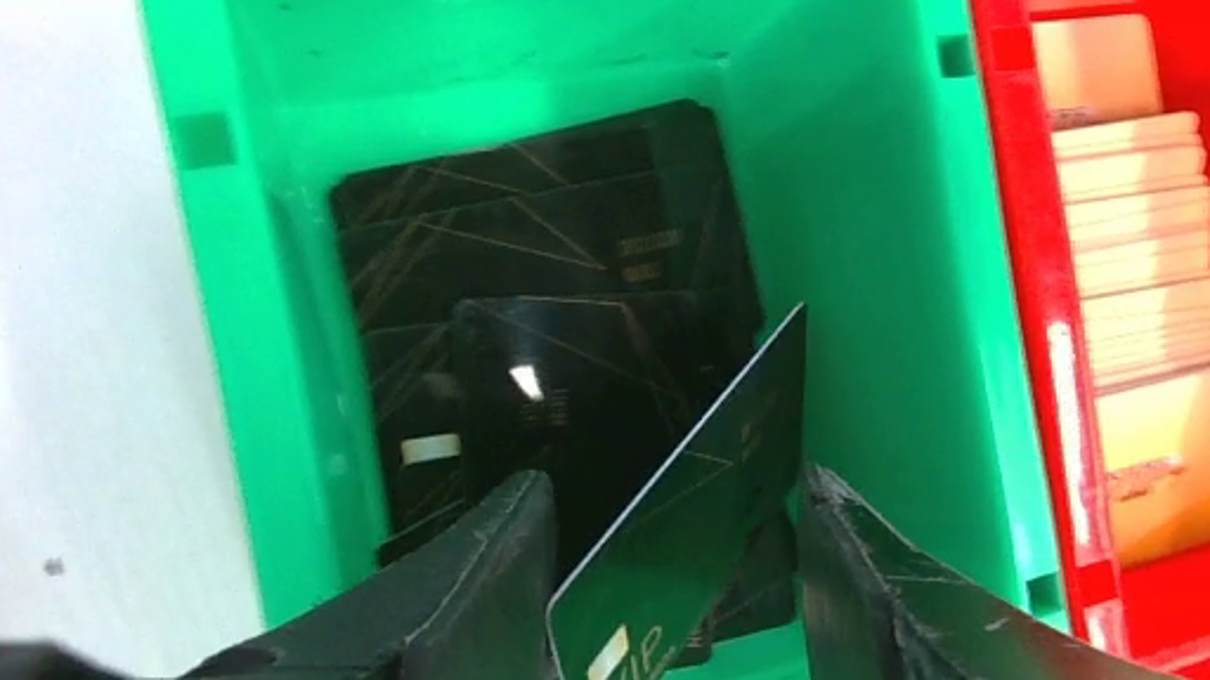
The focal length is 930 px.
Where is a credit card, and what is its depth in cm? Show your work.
Location: (658, 138)
Endpoints: (332, 194), (717, 133)
Apparent size = √((717 - 332)² + (194 - 133)²) = 390 px
Physical size ≈ 8.4 cm
Depth = focal length · physical size / apparent size = 930 · 8.4 / 390 = 20.0 cm
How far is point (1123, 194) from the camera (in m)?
0.223
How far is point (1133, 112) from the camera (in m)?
0.229
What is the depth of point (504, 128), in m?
0.197
